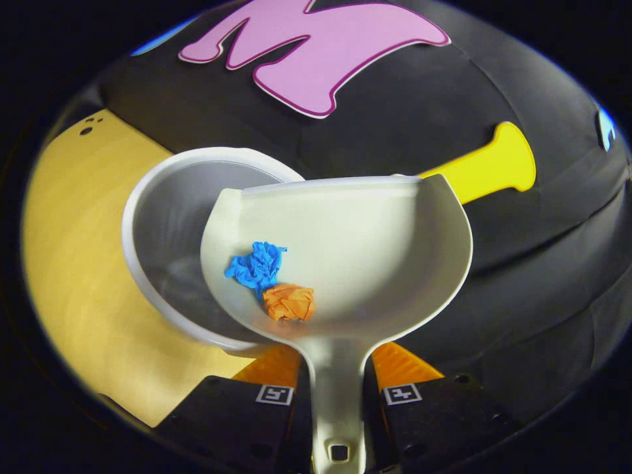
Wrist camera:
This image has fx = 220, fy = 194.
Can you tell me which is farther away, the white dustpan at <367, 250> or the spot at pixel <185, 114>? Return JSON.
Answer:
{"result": "spot at pixel <185, 114>"}
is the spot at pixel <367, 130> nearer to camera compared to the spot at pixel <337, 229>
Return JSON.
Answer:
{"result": false}
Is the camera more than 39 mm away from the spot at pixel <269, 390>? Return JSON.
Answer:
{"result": true}
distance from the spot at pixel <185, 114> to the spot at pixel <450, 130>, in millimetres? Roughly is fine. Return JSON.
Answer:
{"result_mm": 449}
